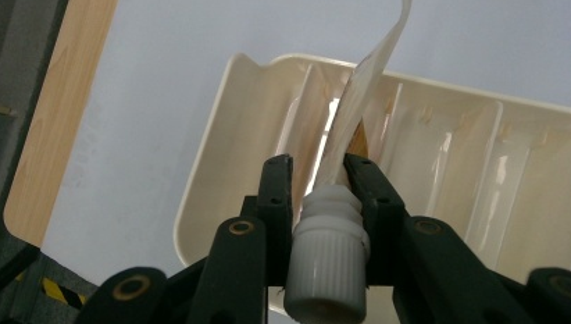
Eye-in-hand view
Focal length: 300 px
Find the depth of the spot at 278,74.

21.1 centimetres

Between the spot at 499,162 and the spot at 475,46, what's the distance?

8.7 centimetres

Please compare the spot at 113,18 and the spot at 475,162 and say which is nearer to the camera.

The spot at 475,162

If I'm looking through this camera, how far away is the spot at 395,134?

22.4 centimetres

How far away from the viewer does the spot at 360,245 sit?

7.7 centimetres

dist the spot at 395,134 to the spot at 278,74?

9.6 centimetres

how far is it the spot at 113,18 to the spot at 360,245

33.8 centimetres

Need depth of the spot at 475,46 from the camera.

22.2 centimetres

